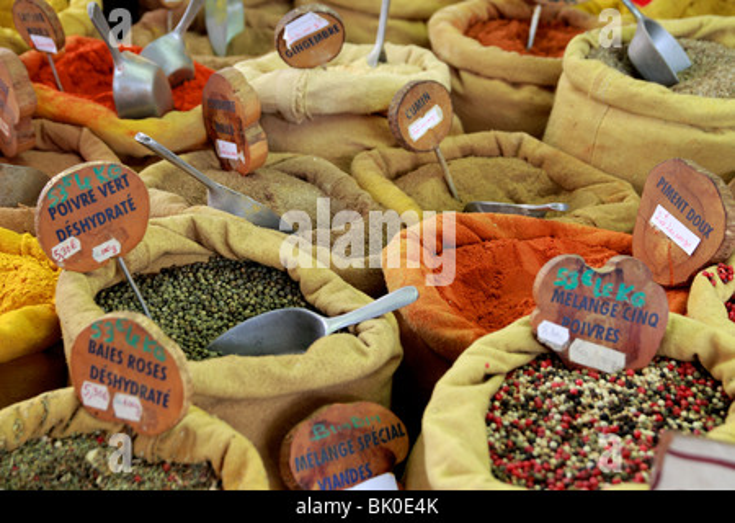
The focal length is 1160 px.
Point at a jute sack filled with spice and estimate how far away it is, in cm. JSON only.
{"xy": [250, 378], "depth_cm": 115.9}
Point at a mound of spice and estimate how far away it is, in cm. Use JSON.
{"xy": [204, 299], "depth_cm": 134.3}
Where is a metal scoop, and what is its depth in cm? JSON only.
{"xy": [299, 327], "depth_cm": 127.7}
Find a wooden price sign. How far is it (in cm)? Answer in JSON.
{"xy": [600, 312], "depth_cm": 117.6}
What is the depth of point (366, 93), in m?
1.760
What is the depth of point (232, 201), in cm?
154.4
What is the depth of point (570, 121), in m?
1.814
